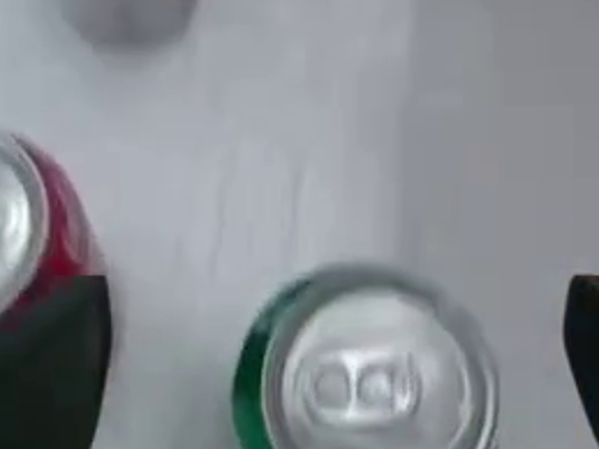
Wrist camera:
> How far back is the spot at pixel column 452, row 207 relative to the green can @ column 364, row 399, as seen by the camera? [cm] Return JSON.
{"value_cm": 15.8}
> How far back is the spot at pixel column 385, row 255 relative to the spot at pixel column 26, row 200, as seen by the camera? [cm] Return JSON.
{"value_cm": 14.1}
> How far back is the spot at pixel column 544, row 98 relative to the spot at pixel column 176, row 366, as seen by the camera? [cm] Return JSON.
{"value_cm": 5.5}
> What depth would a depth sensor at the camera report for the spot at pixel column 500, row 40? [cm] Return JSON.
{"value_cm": 35.9}
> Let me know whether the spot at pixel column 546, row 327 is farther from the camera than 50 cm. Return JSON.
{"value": false}
